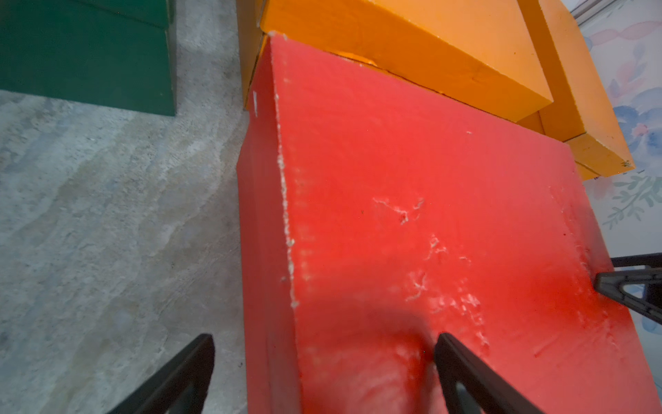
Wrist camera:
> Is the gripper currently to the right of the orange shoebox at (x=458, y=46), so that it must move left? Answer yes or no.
no
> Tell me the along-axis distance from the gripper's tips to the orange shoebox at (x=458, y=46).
about 5.9 in
